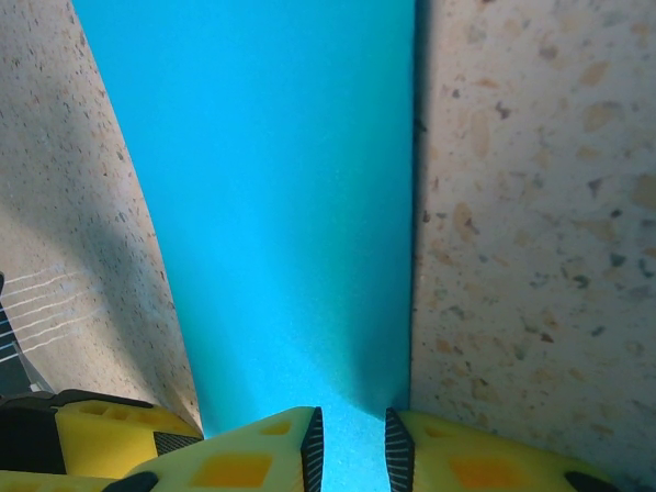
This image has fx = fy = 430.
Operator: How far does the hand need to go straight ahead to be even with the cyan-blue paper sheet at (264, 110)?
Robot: 2.3 centimeters.
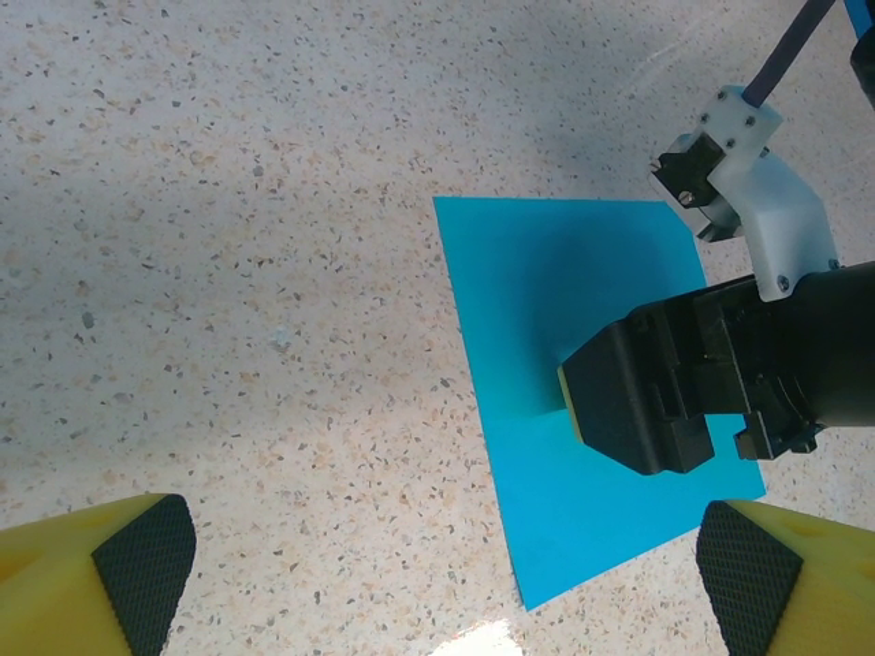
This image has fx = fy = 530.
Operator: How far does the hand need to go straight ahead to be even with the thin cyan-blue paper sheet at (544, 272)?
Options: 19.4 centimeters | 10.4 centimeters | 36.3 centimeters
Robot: 19.4 centimeters
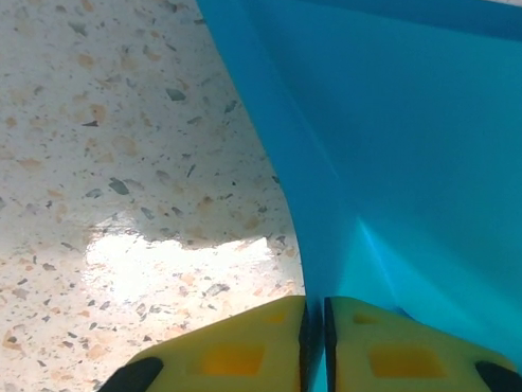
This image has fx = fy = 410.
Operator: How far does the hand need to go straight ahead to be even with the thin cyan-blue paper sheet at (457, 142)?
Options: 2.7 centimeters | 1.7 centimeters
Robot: 2.7 centimeters
